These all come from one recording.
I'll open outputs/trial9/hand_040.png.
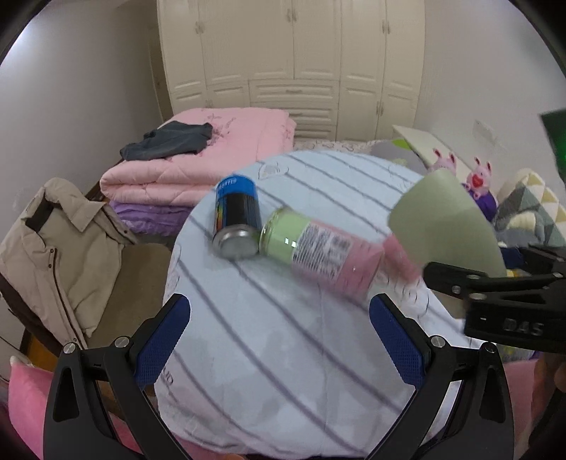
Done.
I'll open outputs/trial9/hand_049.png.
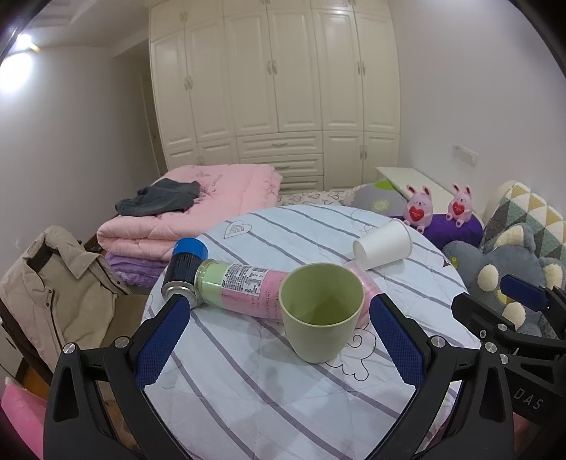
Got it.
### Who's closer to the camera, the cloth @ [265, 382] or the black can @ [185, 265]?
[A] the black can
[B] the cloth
[B] the cloth

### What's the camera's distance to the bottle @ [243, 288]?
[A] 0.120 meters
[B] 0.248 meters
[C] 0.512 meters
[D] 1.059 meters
[B] 0.248 meters

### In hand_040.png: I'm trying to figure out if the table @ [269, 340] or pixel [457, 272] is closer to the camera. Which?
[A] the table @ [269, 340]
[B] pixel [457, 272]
[B] pixel [457, 272]

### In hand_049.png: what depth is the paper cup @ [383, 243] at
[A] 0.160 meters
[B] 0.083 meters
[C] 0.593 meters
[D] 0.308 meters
[D] 0.308 meters

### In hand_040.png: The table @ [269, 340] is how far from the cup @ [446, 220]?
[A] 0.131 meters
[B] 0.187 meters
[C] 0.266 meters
[B] 0.187 meters

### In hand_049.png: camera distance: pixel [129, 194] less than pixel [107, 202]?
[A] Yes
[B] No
[B] No

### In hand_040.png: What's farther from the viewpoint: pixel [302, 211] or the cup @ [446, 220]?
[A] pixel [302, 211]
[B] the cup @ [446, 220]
[A] pixel [302, 211]

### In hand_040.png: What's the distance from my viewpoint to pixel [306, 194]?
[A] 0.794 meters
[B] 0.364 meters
[B] 0.364 meters

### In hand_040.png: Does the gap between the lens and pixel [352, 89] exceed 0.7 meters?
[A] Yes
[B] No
[A] Yes

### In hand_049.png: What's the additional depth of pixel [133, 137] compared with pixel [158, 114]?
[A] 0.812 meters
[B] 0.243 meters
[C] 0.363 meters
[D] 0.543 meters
[A] 0.812 meters

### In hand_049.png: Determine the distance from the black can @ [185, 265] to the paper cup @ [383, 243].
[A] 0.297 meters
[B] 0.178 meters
[A] 0.297 meters

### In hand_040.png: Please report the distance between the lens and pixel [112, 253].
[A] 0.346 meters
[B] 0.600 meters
[B] 0.600 meters

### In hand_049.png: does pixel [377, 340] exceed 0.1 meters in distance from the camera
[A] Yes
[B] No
[A] Yes

